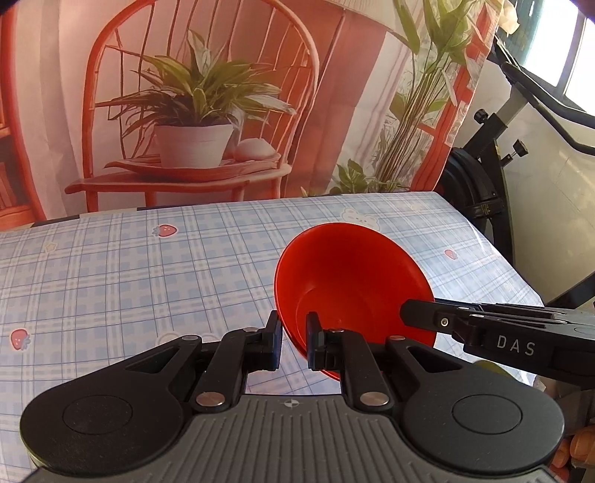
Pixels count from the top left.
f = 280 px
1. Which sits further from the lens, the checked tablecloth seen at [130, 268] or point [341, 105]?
Point [341, 105] is the more distant one.
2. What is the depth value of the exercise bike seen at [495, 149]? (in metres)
I'd estimate 0.620 m.
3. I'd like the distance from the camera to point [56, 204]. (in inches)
13.4 in, roughly.
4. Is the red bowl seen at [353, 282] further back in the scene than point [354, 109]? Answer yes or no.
no
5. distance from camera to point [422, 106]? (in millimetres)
Close to 528 mm.
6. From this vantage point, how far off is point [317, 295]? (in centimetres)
19.6 cm, roughly.
